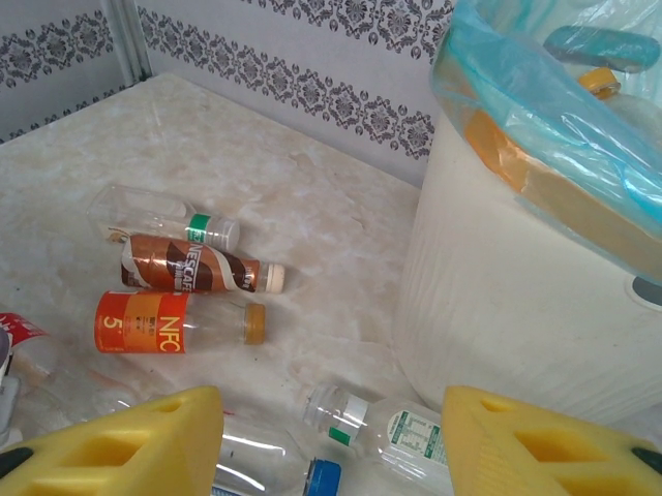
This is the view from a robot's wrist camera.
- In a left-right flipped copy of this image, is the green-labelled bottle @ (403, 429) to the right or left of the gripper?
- Left
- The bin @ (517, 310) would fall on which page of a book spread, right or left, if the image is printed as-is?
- Right
